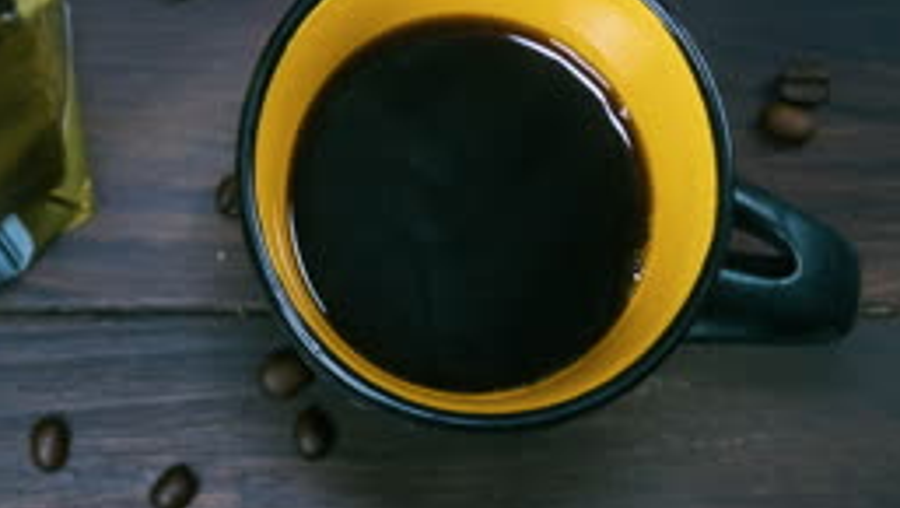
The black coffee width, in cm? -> About 7.1 cm.
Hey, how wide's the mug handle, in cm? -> I'd estimate 3.0 cm.
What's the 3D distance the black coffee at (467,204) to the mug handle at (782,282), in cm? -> About 6.1 cm apart.
